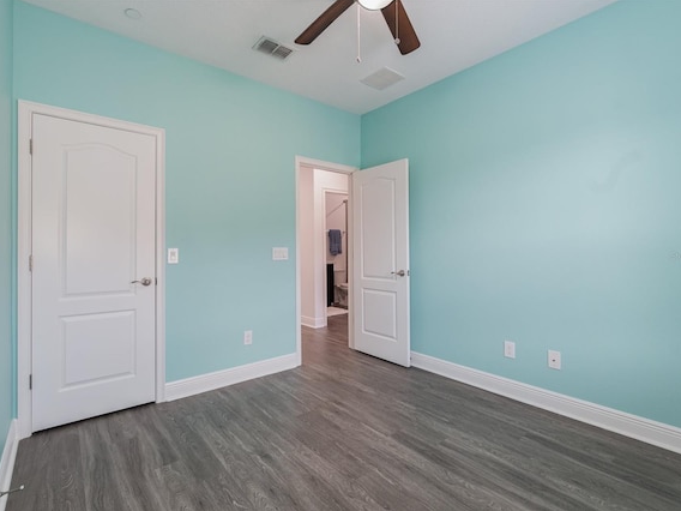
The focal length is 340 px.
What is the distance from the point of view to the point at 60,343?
2.21m

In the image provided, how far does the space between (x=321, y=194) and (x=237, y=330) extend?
9.41ft

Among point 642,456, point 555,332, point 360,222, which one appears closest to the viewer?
point 642,456

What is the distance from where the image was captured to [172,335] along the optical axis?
8.70 ft

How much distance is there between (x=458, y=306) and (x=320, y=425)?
1.64m

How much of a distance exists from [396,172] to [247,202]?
1527mm

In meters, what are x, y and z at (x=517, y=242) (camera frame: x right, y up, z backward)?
(1.41, 0.10, -2.75)

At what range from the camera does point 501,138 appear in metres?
2.83

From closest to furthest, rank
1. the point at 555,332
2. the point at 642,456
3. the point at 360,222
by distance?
1. the point at 642,456
2. the point at 555,332
3. the point at 360,222

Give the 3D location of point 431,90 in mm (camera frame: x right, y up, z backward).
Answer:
(884, 1620, -3336)

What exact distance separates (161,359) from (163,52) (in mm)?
2437

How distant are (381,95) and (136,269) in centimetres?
287

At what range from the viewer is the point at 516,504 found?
5.26ft

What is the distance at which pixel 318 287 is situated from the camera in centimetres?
511

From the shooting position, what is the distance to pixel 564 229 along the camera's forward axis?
8.17ft

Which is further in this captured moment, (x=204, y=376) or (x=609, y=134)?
(x=204, y=376)

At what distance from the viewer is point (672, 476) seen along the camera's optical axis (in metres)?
1.82

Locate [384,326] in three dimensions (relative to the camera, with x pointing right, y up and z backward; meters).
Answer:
(0.46, -0.77, -3.63)

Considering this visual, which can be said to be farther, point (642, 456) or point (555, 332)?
point (555, 332)

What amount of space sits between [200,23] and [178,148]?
907 mm

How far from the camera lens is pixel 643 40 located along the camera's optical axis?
2158 mm

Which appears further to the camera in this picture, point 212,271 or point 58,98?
point 212,271

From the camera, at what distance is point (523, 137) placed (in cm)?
270
